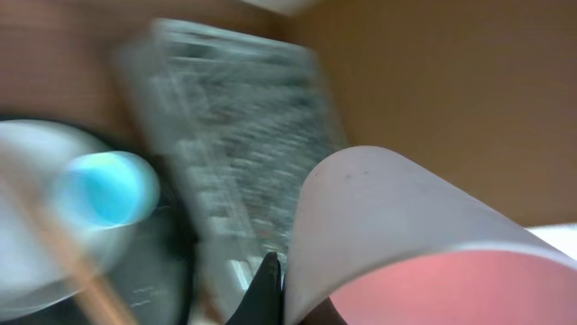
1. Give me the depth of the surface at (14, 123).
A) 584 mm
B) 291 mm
B
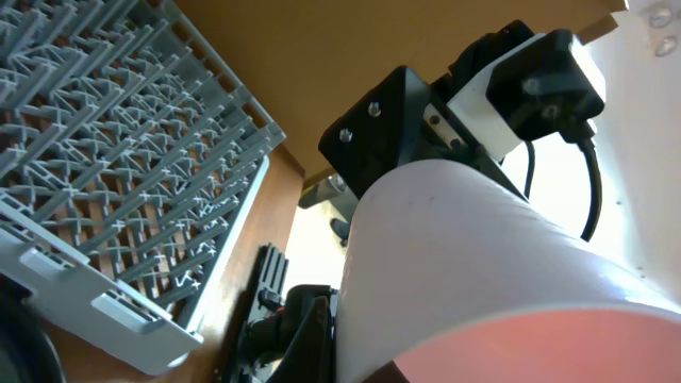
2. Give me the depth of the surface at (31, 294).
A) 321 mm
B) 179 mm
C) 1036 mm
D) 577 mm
A
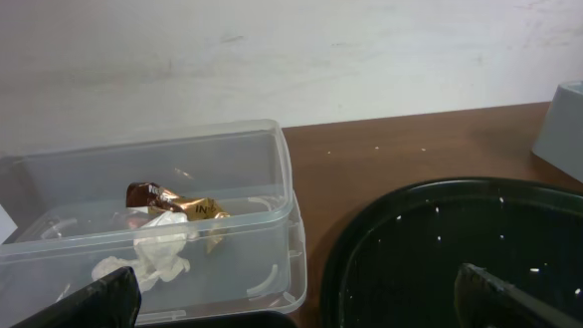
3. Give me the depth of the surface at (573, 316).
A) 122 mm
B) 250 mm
B
